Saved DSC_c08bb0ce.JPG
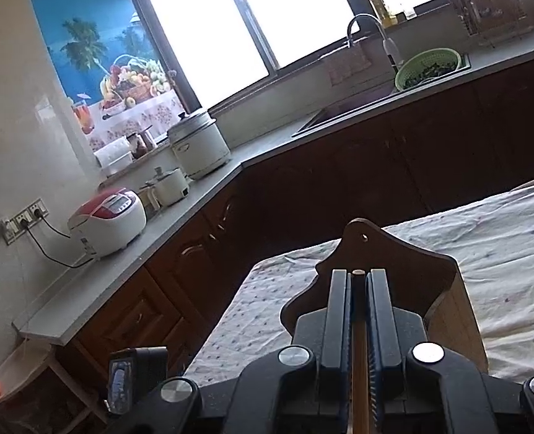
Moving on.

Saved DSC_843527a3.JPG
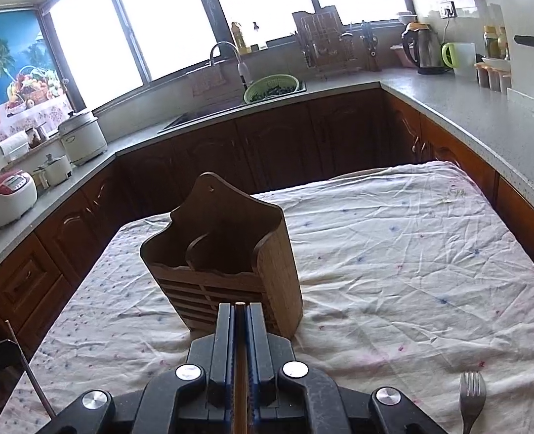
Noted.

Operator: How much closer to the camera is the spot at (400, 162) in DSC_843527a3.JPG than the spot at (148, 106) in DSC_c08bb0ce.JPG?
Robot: 1.08 m
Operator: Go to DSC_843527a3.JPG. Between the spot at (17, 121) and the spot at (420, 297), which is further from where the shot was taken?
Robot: The spot at (17, 121)
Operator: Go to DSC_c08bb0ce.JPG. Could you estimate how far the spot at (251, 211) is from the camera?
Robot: 1.74 m
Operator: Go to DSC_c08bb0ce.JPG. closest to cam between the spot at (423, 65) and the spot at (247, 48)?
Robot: The spot at (423, 65)
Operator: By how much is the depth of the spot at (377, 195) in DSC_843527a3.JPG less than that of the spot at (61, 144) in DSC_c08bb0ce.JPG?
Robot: 1.10 m
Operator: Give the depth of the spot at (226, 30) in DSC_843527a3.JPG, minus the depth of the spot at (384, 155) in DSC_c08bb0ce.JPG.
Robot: 0.36 m
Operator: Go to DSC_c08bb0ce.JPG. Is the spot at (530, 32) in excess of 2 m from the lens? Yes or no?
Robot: No
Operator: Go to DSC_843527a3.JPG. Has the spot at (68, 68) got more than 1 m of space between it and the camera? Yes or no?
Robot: Yes
